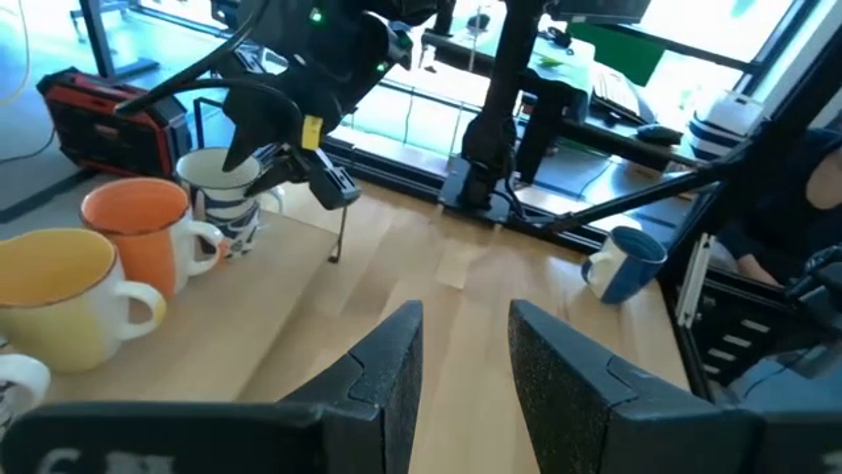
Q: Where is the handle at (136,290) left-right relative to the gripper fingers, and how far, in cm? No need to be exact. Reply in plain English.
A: The arm's lateral step to align the jaws with the handle at (136,290) is 24 centimeters left.
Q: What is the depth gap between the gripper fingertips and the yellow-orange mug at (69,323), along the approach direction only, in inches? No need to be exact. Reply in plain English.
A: The yellow-orange mug at (69,323) lies ahead of the gripper tips, along the gripper axis, by 7 inches.
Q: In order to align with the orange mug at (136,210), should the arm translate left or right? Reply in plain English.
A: Relative to the end effector, the orange mug at (136,210) falls on the left.
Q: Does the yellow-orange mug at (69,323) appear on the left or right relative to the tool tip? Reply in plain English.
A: From the hand's current position, the yellow-orange mug at (69,323) is to the left.
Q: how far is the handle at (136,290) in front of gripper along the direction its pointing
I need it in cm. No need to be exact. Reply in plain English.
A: Looking down the gripper's axis, the fingertips are behind the handle at (136,290) by 21 centimeters.
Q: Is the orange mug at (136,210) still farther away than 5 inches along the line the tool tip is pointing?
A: Yes.
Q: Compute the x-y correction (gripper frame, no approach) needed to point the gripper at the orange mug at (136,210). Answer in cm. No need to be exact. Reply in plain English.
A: In the gripper frame, pointing the fingers straight at the orange mug at (136,210) calls for a shift of 29 centimeters left and 6 centimeters down.
